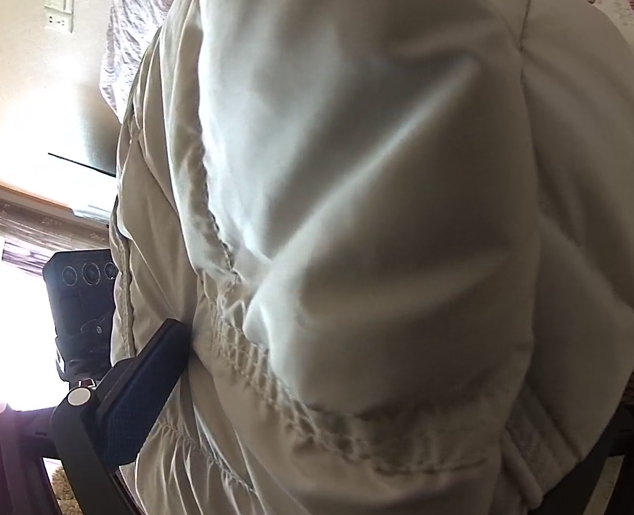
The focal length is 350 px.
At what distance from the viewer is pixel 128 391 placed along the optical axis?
0.081 m

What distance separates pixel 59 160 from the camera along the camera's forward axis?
1012 mm

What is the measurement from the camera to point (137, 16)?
37.1 centimetres

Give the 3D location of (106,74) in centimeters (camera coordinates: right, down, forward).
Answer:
(-50.4, -41.1, 62.1)

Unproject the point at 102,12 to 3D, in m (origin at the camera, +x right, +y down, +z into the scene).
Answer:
(-0.475, -0.506, 0.496)

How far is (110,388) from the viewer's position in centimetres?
8.0

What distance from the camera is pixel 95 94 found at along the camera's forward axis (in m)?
0.808

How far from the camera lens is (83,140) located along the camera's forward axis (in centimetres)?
99.8

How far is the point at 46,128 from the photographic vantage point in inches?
35.39

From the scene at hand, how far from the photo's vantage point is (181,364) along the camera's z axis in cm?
10.7

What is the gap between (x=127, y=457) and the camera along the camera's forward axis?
7.4 cm
